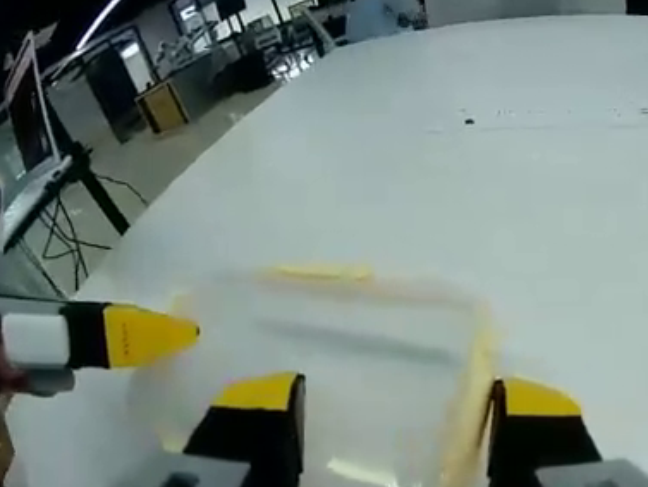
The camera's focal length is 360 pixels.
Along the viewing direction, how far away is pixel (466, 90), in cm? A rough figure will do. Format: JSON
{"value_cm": 45}

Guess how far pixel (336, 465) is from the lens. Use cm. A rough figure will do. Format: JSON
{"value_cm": 16}

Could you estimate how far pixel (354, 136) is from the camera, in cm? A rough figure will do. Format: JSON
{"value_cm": 46}

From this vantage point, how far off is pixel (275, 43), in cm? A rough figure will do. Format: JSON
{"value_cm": 455}

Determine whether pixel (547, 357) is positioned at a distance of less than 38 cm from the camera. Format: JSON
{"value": true}

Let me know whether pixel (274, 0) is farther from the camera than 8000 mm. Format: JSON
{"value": false}

